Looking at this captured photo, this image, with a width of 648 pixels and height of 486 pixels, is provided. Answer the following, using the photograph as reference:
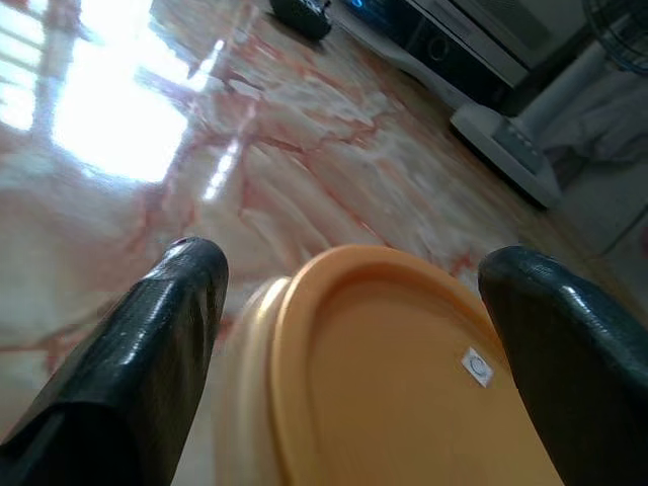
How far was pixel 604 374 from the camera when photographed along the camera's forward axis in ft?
0.204

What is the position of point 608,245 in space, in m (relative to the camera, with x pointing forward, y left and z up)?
(0.865, -0.592, -0.005)

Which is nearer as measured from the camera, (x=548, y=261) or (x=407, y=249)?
(x=548, y=261)

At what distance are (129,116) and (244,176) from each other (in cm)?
7.2

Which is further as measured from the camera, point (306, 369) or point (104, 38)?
point (104, 38)

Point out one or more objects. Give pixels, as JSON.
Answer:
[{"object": "orange lid", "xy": [406, 376]}]

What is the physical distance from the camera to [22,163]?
17.0 centimetres

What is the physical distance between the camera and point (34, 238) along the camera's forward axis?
151 millimetres

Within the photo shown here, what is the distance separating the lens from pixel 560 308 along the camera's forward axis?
0.072 metres

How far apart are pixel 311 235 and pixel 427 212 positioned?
0.580 ft

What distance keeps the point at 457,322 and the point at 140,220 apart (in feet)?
0.498

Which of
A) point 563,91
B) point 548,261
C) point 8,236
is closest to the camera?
point 548,261

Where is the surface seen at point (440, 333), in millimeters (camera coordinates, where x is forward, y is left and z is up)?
(182, -50, -40)

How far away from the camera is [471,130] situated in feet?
2.261

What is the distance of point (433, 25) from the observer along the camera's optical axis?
2.919 ft

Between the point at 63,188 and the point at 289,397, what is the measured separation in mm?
137

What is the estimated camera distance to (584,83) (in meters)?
0.702

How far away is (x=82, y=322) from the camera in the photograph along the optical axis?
139 mm
